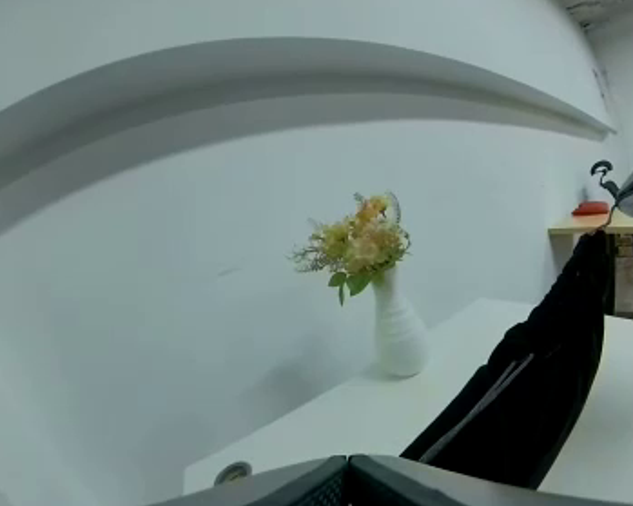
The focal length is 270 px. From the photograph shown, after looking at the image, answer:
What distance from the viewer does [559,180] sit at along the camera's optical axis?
4.538 feet

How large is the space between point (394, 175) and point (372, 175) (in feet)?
0.265

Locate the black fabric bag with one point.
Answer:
(532,390)

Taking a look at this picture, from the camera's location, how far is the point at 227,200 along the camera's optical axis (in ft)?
2.024

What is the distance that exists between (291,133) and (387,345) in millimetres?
552

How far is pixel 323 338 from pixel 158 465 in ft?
1.723

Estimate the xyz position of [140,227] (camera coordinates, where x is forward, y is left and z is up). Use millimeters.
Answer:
(539, 364, 67)

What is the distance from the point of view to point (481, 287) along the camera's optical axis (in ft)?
3.162

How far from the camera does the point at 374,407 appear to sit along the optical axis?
1.271ft

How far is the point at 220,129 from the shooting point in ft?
2.037

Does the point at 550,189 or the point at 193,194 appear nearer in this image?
the point at 193,194

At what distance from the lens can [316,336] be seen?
0.674 meters

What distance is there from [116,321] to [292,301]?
0.394m

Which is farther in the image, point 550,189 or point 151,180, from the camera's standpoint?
point 550,189

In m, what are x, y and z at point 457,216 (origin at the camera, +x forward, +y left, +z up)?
(0.921, -0.495, 0.146)

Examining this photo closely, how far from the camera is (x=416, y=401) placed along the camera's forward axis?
364 millimetres

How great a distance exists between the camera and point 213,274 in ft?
1.937

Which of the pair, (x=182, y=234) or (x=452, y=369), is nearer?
(x=452, y=369)
